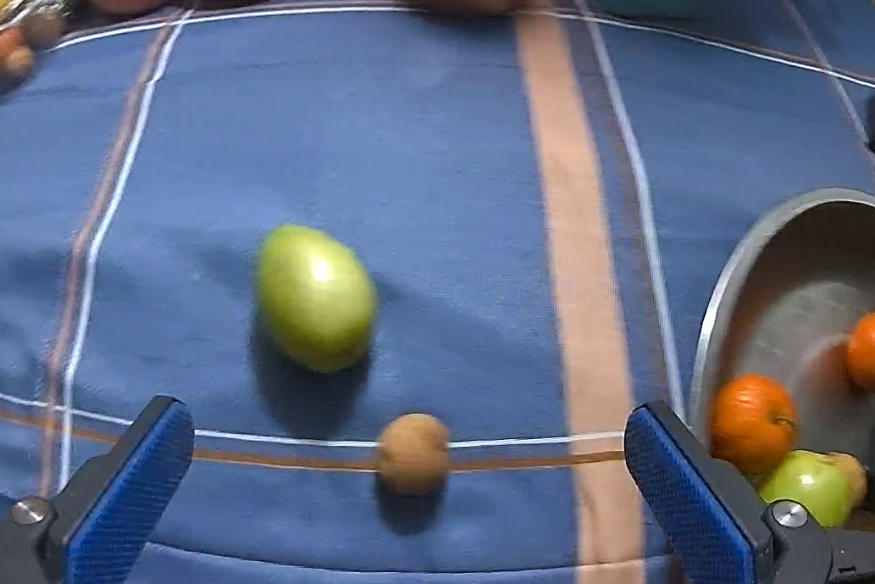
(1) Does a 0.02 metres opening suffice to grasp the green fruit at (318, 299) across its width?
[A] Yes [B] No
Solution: [B] No
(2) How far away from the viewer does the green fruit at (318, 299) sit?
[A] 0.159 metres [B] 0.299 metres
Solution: [A] 0.159 metres
